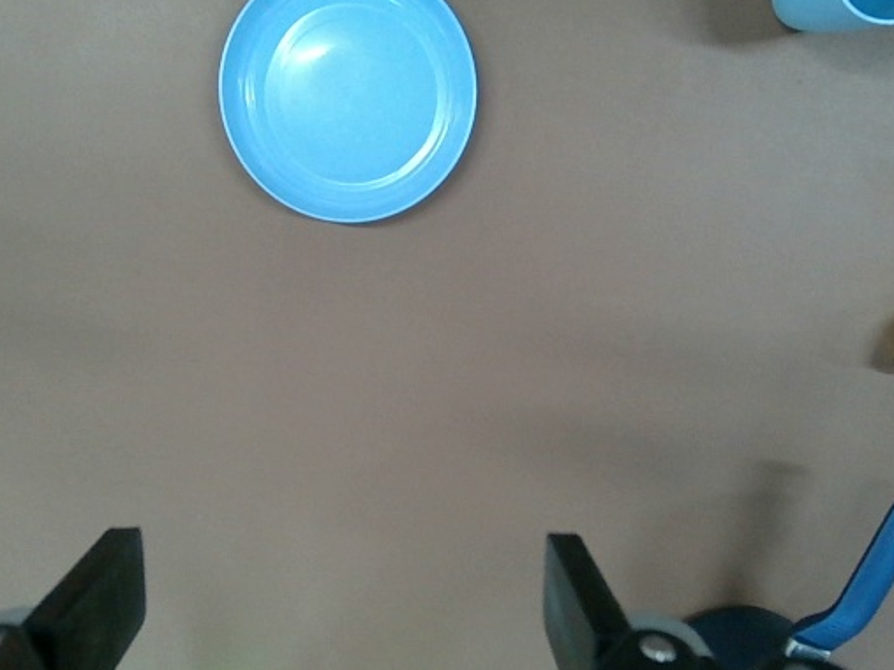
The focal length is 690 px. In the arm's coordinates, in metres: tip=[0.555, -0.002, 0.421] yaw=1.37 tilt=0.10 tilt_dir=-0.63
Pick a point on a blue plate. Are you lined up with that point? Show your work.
Blue plate: at (348, 89)
Going straight down, the gripper lands at: (398, 269)
Gap right in the image ≈ -0.039 m
Gap up in the image ≈ 0.147 m
Image right, in the arm's axes = (cos(yaw), sin(yaw)) = (cos(1.37), sin(1.37)) = (0.199, 0.980)
Image up, in the arm's axes = (-sin(yaw), cos(yaw)) = (-0.980, 0.199)
Move = gap right · image right + gap up · image up = -0.039 · (0.199, 0.980) + 0.147 · (-0.980, 0.199) = (-0.152, -0.009) m
Goal = tip + move = (0.555, -0.002) + (-0.152, -0.009) = (0.403, -0.011) m
Distance to move = √((-0.152)² + (-0.009)²) = 0.152 m
Lined up (within 0.02 m)? 0.152 ≥ 0.02, so no
